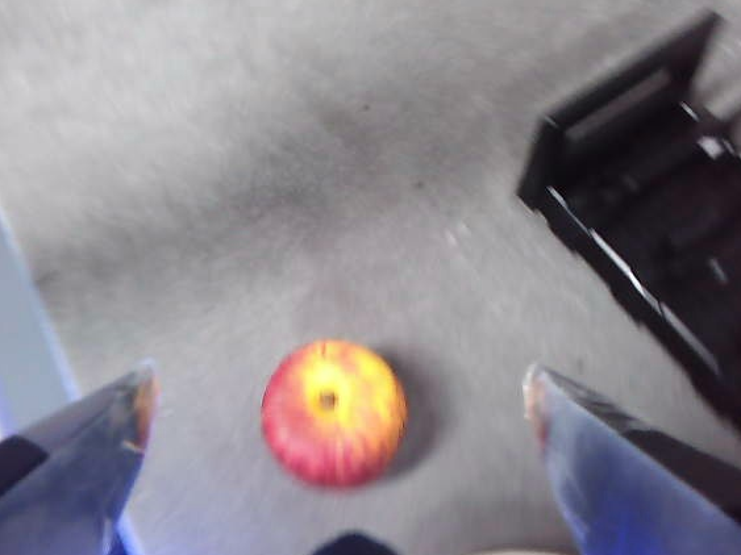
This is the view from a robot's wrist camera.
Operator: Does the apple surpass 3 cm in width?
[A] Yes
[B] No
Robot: [A]
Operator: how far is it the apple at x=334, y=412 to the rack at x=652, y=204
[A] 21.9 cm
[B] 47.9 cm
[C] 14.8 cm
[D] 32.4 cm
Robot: [A]
